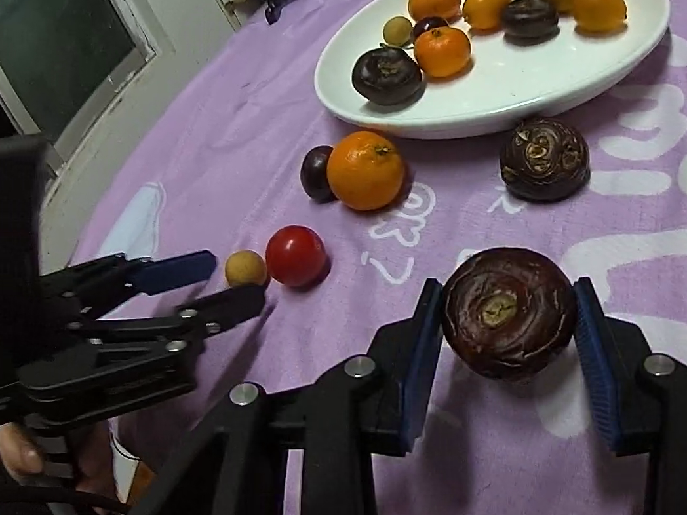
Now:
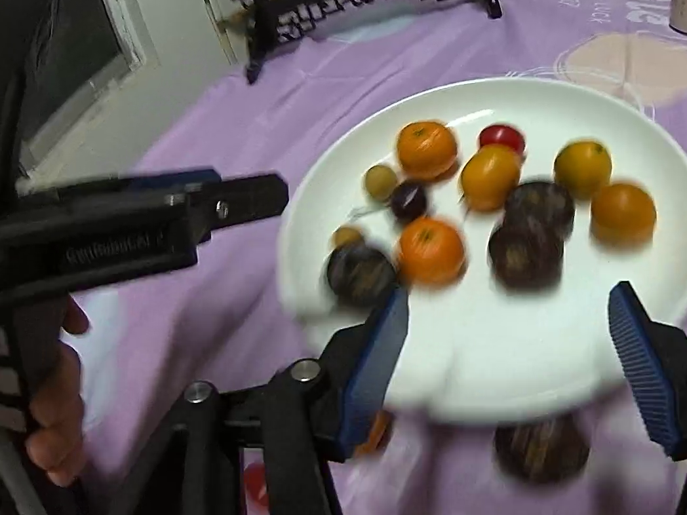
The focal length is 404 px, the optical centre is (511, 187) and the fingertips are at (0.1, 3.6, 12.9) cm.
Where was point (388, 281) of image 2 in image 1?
[409, 71]
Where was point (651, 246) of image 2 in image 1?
[624, 33]
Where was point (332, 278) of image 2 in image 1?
[361, 76]
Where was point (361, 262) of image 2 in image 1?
[384, 59]
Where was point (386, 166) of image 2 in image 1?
[402, 17]
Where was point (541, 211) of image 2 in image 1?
[529, 10]
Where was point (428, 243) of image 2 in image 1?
[439, 38]
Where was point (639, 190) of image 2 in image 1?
out of view
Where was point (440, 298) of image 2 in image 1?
[452, 84]
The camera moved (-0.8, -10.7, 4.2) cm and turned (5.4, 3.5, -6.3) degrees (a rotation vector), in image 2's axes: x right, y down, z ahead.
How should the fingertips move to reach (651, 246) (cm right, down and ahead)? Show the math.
Match in image 1: (624, 33)
Lens distortion: too large to triangulate
Depth: about 22.2 cm
Right of the camera: about 8.1 cm
Down from the camera: about 3.4 cm
From the fingertips = (right, down, depth) - fingertips = (8.1, 3.4, 22.2) - (0.1, 3.6, 12.9) = (8.0, -0.2, 9.3) cm
Is that point where the fingertips would close? no
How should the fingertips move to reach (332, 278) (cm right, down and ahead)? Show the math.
Match in image 1: (361, 76)
Lens distortion: too large to triangulate
Depth: about 19.1 cm
Right of the camera: about -9.3 cm
Down from the camera: about 4.7 cm
From the fingertips = (right, down, depth) - fingertips = (-9.3, 4.7, 19.1) - (0.1, 3.6, 12.9) = (-9.4, 1.1, 6.2) cm
Is that point where the fingertips would close? no
